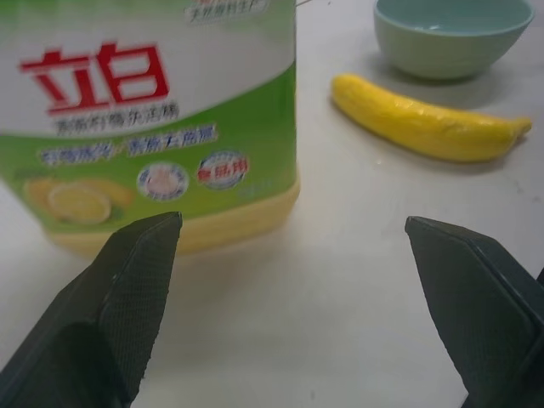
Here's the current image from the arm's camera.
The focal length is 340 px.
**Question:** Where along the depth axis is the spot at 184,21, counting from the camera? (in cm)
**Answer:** about 10.1 cm

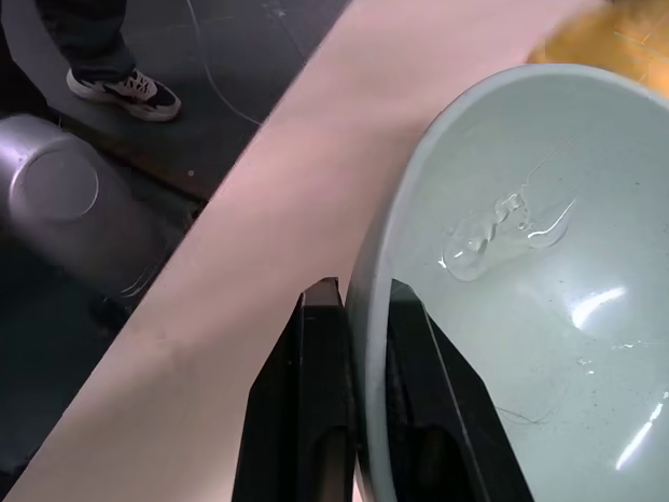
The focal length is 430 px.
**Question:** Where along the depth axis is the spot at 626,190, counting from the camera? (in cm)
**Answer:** about 13.4 cm

